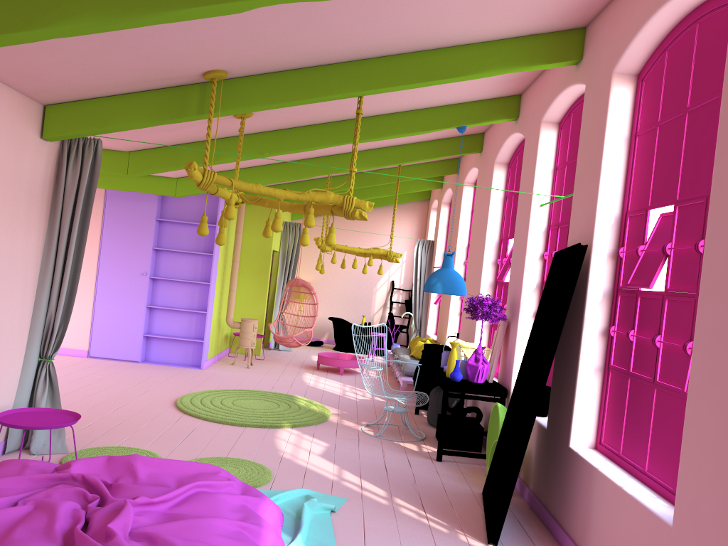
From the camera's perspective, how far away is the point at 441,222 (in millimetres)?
13447

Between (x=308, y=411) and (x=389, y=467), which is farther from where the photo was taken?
(x=308, y=411)

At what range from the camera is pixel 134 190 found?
9.32 meters

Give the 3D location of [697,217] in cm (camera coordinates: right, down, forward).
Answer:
(196, -37, 371)

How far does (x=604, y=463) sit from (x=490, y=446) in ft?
6.54

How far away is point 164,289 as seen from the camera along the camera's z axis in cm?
1038

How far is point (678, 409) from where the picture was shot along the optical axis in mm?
3686

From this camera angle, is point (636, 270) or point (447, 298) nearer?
point (636, 270)

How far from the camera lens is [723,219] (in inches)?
121

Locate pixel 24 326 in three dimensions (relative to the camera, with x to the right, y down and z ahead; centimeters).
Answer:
(-290, 40, 539)

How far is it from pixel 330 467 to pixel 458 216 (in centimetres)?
620

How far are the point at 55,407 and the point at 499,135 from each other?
20.1 ft

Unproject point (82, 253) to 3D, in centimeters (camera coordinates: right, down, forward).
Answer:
(-251, -24, 563)

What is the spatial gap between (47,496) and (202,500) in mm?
840

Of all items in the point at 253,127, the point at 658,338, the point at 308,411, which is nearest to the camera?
the point at 658,338

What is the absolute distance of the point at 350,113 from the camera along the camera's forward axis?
7.09 meters

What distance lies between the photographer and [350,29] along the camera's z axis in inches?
183

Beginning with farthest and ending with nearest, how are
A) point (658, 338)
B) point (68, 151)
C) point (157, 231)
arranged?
point (157, 231) > point (68, 151) > point (658, 338)

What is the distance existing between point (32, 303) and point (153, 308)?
4944 mm

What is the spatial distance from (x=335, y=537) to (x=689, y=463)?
2.33 m

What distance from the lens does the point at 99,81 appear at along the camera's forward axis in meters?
4.93

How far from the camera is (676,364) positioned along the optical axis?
12.3 feet
